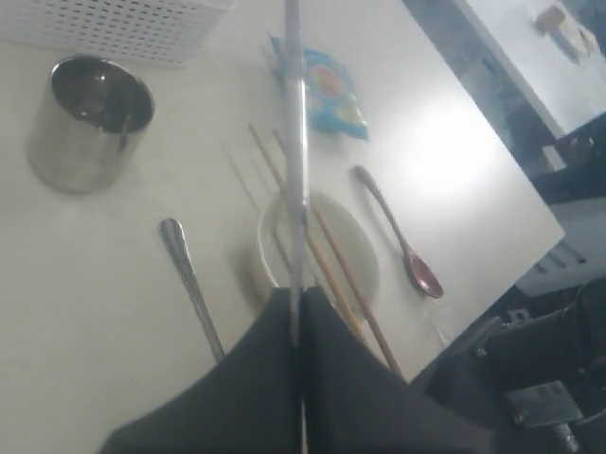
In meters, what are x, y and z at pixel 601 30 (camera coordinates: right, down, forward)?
(1.559, -0.915, 2.445)

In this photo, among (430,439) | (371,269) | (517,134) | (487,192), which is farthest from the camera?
(517,134)

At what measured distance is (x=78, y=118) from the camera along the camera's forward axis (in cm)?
28.2

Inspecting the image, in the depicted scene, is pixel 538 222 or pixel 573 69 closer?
pixel 538 222

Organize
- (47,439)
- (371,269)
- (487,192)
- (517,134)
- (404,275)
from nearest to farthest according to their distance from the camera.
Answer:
(47,439)
(371,269)
(404,275)
(487,192)
(517,134)

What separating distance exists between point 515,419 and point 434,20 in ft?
4.290

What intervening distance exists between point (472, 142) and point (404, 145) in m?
0.214

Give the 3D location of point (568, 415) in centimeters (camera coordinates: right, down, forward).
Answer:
(25.0, 19.6, 44.1)

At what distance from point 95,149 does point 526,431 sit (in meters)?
0.477

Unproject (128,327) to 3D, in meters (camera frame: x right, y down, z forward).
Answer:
(-0.118, 0.083, 0.320)

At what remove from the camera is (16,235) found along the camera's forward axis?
30.9 cm

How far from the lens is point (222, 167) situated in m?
0.448

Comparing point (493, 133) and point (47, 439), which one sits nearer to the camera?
point (47, 439)

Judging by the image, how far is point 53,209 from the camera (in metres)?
0.332

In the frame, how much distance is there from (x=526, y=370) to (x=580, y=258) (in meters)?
1.545

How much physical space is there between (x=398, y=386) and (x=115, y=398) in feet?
0.897

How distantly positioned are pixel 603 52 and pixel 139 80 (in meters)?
2.698

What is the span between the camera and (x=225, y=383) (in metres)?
0.071

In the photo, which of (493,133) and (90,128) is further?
(493,133)

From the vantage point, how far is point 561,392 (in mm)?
439

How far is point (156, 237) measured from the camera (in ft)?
1.206

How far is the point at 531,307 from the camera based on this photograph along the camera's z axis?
1.920 meters

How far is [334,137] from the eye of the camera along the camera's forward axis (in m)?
0.586
